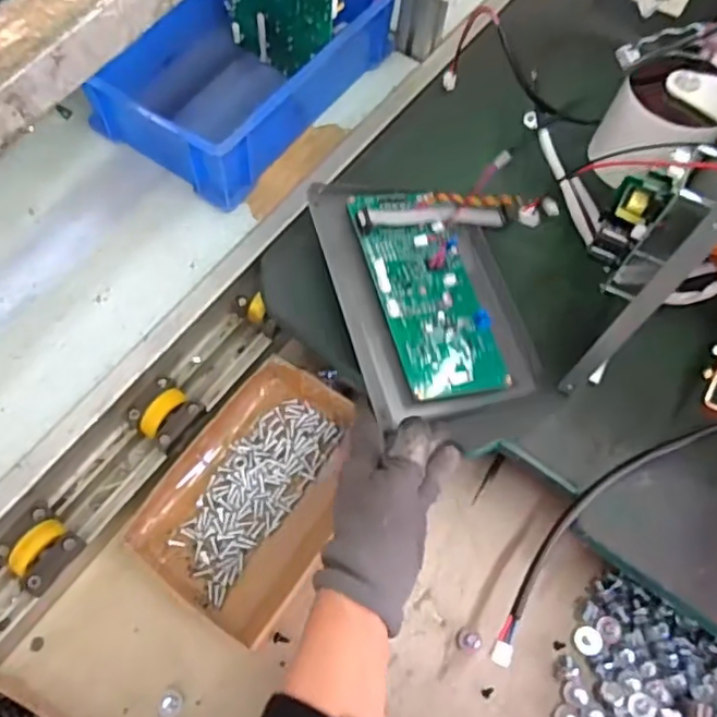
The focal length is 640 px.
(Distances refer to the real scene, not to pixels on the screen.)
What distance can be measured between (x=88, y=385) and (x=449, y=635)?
368 millimetres

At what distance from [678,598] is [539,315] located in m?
0.24

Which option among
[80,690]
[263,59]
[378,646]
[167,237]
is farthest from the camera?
[263,59]

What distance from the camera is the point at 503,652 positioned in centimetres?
46.7

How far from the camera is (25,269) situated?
58.1 cm

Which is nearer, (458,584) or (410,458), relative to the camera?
(410,458)

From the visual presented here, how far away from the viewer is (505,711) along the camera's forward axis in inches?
20.60

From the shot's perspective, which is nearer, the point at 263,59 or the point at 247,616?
the point at 247,616

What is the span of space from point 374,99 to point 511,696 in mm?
585

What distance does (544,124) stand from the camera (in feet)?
2.04

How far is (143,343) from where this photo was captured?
0.55m

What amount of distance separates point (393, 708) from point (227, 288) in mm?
382

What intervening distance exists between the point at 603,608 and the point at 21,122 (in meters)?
0.55

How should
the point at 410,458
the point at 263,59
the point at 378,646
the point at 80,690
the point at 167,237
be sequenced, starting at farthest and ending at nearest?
the point at 263,59 > the point at 167,237 > the point at 80,690 > the point at 410,458 > the point at 378,646

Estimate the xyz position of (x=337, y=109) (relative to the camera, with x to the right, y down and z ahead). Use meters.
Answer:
(-0.024, -0.269, 0.686)

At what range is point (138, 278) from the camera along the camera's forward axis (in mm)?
577

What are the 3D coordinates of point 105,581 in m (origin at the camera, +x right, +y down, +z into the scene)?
(-0.217, 0.190, 0.535)

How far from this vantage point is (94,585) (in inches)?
20.94

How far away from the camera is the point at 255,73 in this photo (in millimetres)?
693

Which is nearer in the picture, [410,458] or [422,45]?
[410,458]

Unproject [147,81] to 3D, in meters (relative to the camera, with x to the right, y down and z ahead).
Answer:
(-0.229, -0.301, 0.672)

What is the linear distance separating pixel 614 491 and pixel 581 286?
182 millimetres

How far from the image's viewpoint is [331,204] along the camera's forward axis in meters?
0.57
